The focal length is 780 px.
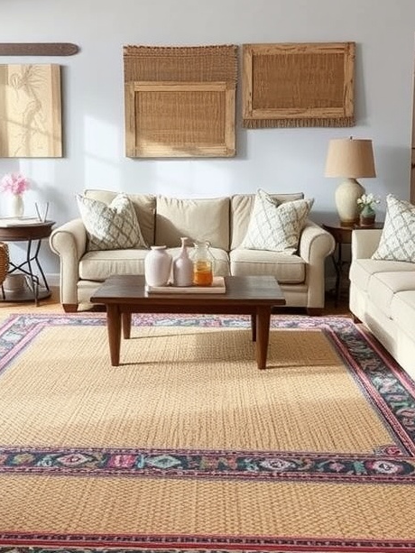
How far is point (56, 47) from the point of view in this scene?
20.3 ft

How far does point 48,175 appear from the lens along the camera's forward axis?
638 cm

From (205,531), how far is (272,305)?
5.91 ft

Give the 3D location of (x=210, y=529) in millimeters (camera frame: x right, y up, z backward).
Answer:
(9, -759, -2347)

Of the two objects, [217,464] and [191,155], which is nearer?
[217,464]

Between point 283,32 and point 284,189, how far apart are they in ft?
4.13

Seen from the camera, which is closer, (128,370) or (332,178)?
(128,370)

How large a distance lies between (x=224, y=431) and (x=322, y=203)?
3.56 m

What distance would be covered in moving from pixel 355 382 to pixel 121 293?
1286 millimetres

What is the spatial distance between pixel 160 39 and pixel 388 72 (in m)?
1.85

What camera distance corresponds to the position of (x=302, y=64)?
618 centimetres

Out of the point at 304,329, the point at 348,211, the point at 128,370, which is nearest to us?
the point at 128,370

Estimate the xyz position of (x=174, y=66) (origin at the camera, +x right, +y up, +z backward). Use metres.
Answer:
(-0.26, 1.69, -6.20)

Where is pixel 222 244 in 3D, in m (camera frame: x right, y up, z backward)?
(0.11, 0.25, -6.01)

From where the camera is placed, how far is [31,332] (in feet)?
16.0

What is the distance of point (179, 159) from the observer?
6.34m

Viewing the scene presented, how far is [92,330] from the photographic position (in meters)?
4.95

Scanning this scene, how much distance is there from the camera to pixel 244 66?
620 cm

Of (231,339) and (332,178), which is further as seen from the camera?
(332,178)

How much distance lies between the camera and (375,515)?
2.47 meters

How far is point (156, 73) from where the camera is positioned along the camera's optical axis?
621cm

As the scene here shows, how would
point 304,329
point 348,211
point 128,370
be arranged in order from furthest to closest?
point 348,211
point 304,329
point 128,370

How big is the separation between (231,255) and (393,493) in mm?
3093
